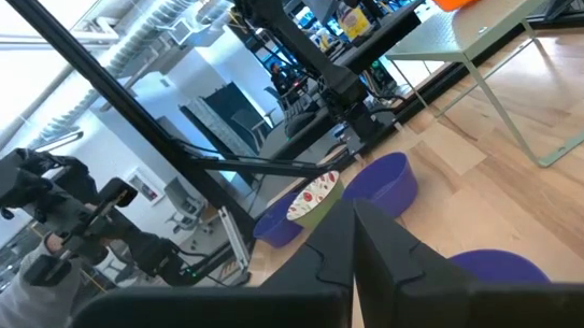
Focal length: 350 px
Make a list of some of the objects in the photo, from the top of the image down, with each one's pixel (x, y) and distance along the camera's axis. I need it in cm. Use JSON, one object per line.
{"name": "purple bowl", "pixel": [389, 182], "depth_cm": 56.8}
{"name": "office chair", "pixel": [191, 209], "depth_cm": 519.4}
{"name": "purple bowl", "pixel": [273, 228], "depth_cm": 66.3}
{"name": "purple bowl", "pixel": [489, 266], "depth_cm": 27.0}

